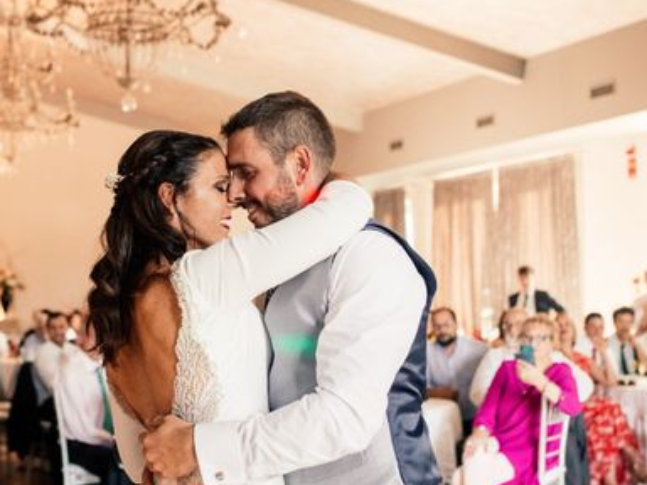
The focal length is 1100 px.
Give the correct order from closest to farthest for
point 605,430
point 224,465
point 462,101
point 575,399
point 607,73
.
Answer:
point 224,465, point 575,399, point 605,430, point 607,73, point 462,101

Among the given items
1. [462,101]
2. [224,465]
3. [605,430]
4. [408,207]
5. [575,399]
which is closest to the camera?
[224,465]

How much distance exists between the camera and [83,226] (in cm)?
1774

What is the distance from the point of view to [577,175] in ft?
41.6

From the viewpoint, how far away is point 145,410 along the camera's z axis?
1860 mm

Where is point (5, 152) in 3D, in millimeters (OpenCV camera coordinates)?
(-4785, -1353, 16344)

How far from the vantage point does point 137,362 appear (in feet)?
6.01

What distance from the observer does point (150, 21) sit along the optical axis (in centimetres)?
680

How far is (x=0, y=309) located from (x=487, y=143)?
8.62 metres

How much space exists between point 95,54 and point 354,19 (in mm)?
4104

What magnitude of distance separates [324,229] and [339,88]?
12.3 metres

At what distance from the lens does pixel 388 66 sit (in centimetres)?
1273

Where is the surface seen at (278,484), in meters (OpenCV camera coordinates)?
(-0.07, 0.40, 1.83)

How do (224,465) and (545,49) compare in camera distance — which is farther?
(545,49)

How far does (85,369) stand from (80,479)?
591 mm

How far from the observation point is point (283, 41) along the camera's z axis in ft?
40.1

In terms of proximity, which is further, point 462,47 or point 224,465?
point 462,47

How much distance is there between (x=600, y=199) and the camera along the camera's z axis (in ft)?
41.3

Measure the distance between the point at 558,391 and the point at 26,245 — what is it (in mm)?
13389

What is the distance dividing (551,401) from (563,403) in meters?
0.09

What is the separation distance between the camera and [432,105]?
13.4 m

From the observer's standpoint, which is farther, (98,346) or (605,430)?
(605,430)

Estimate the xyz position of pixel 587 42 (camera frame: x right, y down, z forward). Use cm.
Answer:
(256, -194, 1076)
